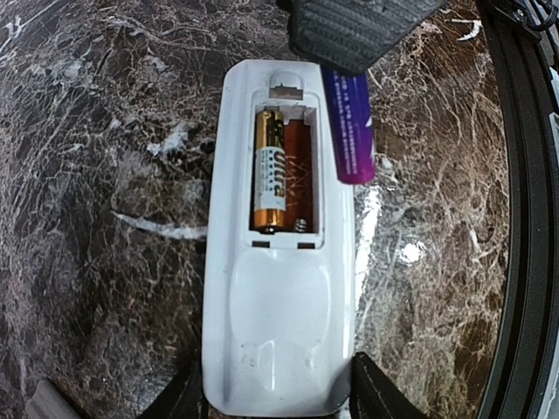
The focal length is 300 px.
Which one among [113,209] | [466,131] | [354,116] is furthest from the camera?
[466,131]

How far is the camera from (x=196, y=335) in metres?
0.10

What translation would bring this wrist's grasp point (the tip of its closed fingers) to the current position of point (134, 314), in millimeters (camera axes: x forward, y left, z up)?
(6, 54, 16)

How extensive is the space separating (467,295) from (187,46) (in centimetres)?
17.9

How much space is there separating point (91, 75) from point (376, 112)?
0.14m

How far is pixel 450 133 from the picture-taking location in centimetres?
13.2

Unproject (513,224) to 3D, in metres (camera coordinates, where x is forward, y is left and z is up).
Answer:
(0.122, -0.127, -0.007)

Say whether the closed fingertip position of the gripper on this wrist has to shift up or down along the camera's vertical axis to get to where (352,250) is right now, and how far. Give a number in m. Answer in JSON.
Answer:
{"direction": "up", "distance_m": 0.041}

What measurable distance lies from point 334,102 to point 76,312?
0.380 feet

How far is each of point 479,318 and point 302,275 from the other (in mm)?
94

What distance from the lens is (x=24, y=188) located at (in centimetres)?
10.6

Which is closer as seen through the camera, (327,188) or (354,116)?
(354,116)

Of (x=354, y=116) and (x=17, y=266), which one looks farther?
(x=17, y=266)

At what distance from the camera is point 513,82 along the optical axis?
15.2 cm

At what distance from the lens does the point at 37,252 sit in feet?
0.33

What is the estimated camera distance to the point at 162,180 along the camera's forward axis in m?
0.11

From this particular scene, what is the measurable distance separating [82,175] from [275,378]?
10.9cm

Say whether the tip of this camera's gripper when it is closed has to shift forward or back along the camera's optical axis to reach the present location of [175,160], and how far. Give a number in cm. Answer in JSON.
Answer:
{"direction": "forward", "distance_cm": 2.3}

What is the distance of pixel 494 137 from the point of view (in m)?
0.14

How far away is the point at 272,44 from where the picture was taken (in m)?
0.14

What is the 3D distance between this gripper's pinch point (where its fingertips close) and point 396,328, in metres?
0.05

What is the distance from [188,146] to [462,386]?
0.528 feet

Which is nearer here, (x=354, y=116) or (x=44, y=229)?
(x=354, y=116)

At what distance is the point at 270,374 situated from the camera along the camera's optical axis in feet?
0.26

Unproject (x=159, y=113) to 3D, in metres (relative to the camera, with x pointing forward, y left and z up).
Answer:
(0.120, 0.049, 0.043)

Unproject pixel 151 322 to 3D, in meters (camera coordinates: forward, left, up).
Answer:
(0.099, 0.044, -0.041)

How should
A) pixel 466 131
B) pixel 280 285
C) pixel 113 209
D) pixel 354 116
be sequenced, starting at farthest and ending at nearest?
1. pixel 466 131
2. pixel 113 209
3. pixel 280 285
4. pixel 354 116
